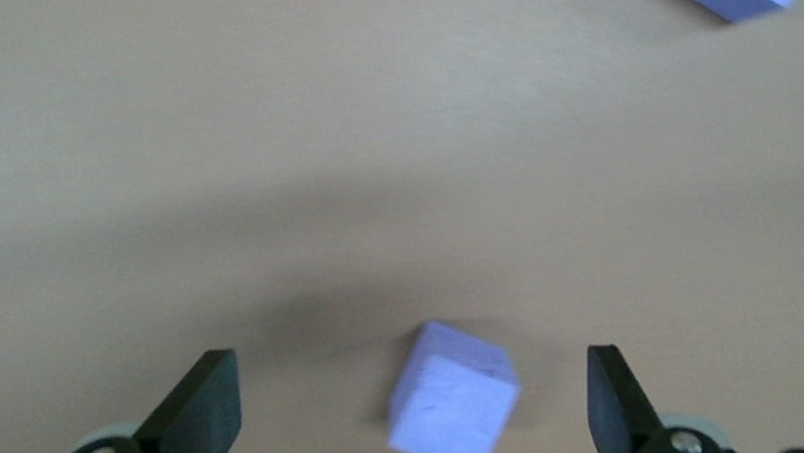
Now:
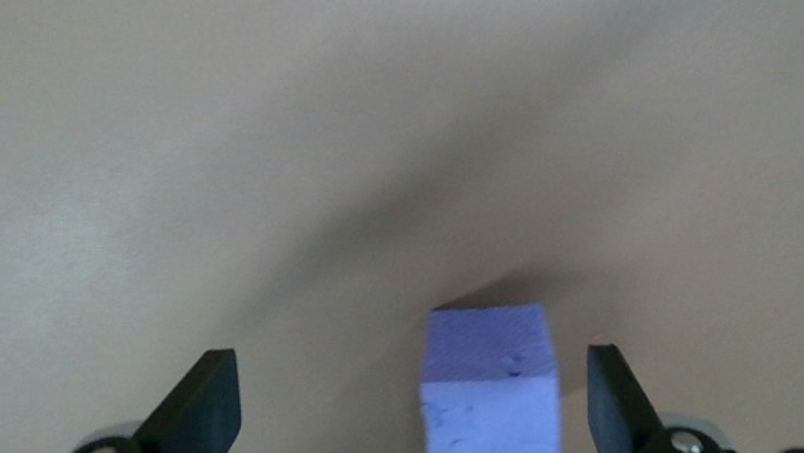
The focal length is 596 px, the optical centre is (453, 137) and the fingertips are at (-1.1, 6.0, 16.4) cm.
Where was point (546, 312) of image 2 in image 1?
[508, 352]
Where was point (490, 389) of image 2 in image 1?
[472, 379]
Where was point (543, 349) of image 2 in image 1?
[508, 371]
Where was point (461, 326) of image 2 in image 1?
[450, 336]
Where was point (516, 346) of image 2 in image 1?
[489, 362]
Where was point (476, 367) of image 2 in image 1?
[465, 361]
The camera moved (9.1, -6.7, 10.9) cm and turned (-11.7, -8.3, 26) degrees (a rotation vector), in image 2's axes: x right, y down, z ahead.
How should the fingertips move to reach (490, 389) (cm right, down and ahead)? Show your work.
In image 1: (472, 379)
Lens distortion: small
With the camera's turn undone = (472, 379) rotated by (11.7, 8.3, -26) degrees = (629, 204)
Parallax in y = 204 − 389 = -185 px
Pixels from centre = 204 − 137 = 67 px
Depth = (focal length × move down − pixels from centre × move ahead) / parallax = (596 × (-6.7) − 67 × 10.9) / (-185) = (-3993.2 − 730.3) / (-185) = -4723.5 / (-185) = 25.5 cm
Right of the camera = (x − centre x) × depth / focal length = (490 − 453) × 25.5 / 596 = 1.6 cm
Down from the camera = (y − centre y) × depth / focal length = (389 − 137) × 25.5 / 596 = 10.8 cm
Offset = (right, down, depth) − fingertips = (1.6, 10.8, 25.5) − (-1.1, 6.0, 16.4) = (2.7, 4.8, 9.1) cm
Between the fingers? no
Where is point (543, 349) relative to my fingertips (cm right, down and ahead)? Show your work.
In image 1: (508, 371)
Lens distortion: small
With the camera's turn undone = (508, 371) rotated by (11.7, 8.3, -26) degrees = (659, 183)
Parallax in y = 183 − 349 = -166 px
Pixels from centre = 183 − 137 = 46 px
Depth = (focal length × move down − pixels from centre × move ahead) / parallax = (596 × (-6.7) − 46 × 10.9) / (-166) = (-3993.2 − 501.4) / (-166) = -4494.6 / (-166) = 27.1 cm
Right of the camera = (x − centre x) × depth / focal length = (543 − 453) × 27.1 / 596 = 4.1 cm
Down from the camera = (y − centre y) × depth / focal length = (349 − 137) × 27.1 / 596 = 9.6 cm
Offset = (right, down, depth) − fingertips = (4.1, 9.6, 27.1) − (-1.1, 6.0, 16.4) = (5.2, 3.6, 10.7) cm
Between the fingers? no
